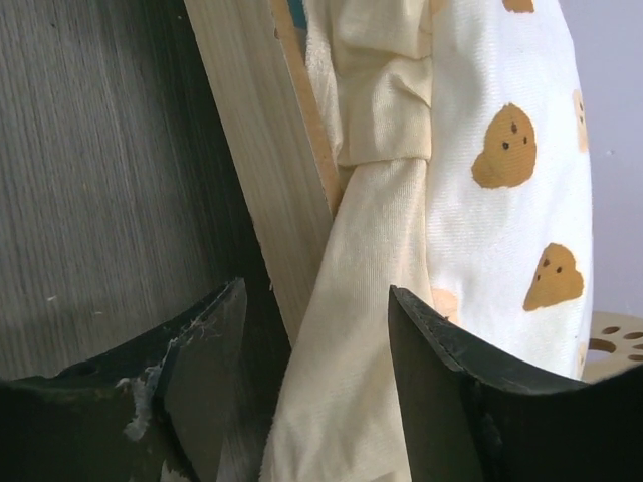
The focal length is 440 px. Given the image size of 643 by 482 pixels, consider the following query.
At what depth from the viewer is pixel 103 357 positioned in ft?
0.27

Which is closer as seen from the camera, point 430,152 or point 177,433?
point 177,433

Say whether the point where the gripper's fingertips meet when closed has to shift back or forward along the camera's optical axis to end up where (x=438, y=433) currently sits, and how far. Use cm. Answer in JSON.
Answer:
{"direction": "back", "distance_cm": 6.7}

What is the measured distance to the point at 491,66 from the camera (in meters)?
0.17

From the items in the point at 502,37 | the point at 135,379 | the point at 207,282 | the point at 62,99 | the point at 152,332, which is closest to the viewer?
the point at 135,379

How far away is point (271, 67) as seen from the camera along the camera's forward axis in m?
0.19

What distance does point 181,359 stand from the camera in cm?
8.3

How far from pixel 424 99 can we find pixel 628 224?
0.48 m

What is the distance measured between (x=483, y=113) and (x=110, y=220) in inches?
7.56

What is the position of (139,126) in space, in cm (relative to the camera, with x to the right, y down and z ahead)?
(-10.9, -6.9, 25.9)

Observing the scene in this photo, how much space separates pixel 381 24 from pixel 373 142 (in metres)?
0.05

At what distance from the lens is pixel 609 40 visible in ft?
1.71

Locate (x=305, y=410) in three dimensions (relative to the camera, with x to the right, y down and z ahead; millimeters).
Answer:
(-6, 68, 175)

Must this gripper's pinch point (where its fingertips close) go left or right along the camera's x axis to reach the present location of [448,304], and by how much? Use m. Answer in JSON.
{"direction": "right", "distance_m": 0.059}

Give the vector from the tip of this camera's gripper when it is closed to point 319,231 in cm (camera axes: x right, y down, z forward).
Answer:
(0.2, -2.2, 4.4)

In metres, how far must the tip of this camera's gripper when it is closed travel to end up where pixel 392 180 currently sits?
0.06

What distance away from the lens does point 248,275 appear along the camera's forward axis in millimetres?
310

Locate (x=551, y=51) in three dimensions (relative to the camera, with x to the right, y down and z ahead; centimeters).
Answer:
(10.9, -9.0, 20.4)

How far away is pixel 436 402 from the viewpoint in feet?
0.28

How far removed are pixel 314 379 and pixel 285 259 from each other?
6.0 cm

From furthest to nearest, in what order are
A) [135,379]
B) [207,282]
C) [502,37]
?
[207,282], [502,37], [135,379]

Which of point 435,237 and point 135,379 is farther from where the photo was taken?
point 435,237

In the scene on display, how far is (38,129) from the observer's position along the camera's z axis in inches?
8.30

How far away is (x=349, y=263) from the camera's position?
17.6 centimetres

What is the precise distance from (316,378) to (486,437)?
0.397 feet

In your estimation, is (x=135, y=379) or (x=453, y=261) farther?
(x=453, y=261)

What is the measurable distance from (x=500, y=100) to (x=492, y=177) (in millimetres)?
30
